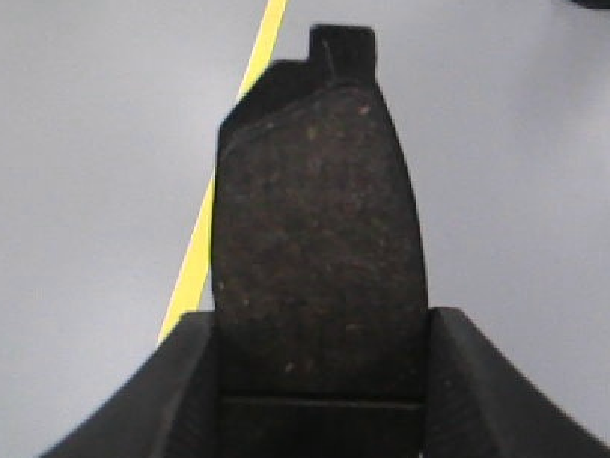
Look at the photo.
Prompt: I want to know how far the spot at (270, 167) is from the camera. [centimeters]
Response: 13.3 centimetres

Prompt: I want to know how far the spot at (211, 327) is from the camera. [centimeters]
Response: 12.6 centimetres

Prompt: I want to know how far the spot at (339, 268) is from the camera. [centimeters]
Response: 12.8 centimetres

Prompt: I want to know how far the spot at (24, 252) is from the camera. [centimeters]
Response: 153.1 centimetres

